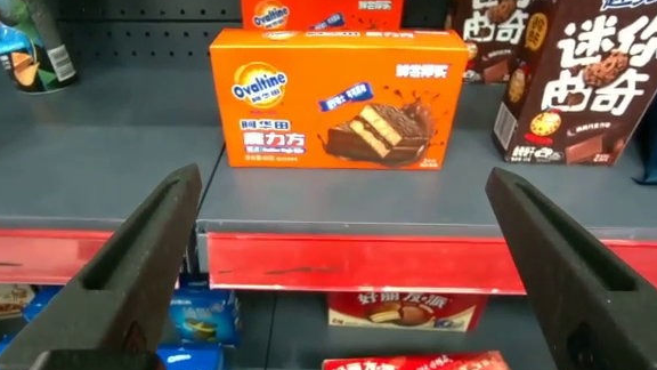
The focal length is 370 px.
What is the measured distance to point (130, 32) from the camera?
44.5 cm

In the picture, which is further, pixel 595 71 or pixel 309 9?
pixel 309 9

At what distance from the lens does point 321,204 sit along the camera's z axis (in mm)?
263

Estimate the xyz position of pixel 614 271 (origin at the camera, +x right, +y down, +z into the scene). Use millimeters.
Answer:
(61, 18, 81)

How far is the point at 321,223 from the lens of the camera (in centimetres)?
25.0

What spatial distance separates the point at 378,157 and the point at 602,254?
0.210 m

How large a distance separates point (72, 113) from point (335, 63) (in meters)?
0.294

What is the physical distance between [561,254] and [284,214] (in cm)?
18.8

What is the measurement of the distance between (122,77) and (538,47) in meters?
0.433

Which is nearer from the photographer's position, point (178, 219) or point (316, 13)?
point (178, 219)

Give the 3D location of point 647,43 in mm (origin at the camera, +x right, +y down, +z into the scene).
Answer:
(211, -94, 253)

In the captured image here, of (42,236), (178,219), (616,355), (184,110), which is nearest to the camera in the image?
(616,355)

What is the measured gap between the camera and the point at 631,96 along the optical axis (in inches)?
10.84

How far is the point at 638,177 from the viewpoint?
0.979ft

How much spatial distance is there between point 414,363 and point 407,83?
1.252ft

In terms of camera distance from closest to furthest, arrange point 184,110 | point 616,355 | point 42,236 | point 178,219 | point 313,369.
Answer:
point 616,355, point 178,219, point 42,236, point 184,110, point 313,369

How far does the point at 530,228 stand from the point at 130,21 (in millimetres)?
492

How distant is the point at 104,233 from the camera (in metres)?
0.253

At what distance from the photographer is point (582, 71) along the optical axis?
10.50 inches

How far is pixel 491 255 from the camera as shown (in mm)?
251

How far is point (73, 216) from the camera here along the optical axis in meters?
0.254

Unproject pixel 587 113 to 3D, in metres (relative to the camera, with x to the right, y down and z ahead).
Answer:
(0.196, -0.054, 0.286)

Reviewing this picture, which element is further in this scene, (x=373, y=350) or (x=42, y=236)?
(x=373, y=350)
